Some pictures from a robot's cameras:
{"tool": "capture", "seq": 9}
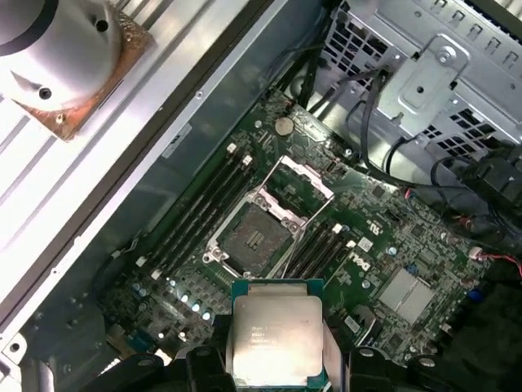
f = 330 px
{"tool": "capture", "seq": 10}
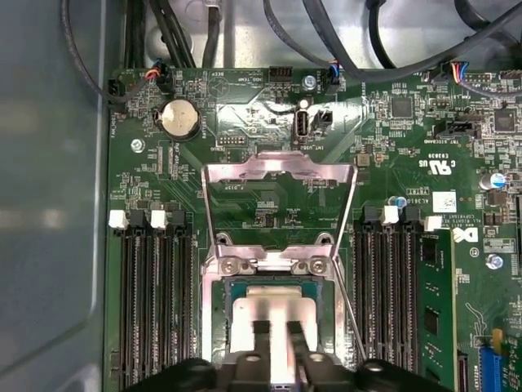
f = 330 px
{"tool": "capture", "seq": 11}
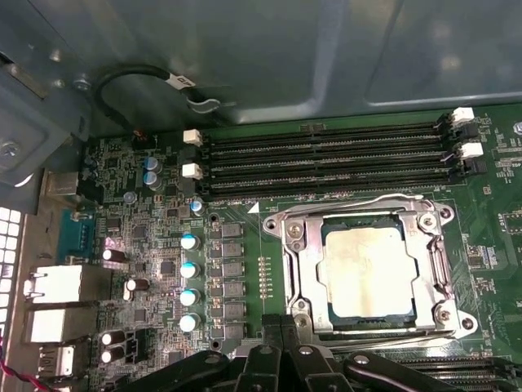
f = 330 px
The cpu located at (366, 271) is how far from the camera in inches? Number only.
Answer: 6.4
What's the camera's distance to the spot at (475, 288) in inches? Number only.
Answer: 6.4
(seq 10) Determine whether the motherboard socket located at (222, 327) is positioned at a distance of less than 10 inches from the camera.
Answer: Yes
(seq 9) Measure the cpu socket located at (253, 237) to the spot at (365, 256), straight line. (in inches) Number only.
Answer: 4.7
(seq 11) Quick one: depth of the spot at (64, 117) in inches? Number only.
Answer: 5.7
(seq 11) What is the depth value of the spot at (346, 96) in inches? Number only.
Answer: 7.0
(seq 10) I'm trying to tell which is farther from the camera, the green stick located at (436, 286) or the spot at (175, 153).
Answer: spot at (175, 153)
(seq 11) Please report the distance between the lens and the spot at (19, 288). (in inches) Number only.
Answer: 5.7
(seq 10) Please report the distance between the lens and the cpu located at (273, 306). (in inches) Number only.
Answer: 6.5
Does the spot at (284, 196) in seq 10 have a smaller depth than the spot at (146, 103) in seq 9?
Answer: Yes
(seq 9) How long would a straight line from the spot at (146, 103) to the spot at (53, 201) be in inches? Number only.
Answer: 6.0
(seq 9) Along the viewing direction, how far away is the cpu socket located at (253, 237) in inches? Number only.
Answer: 13.4
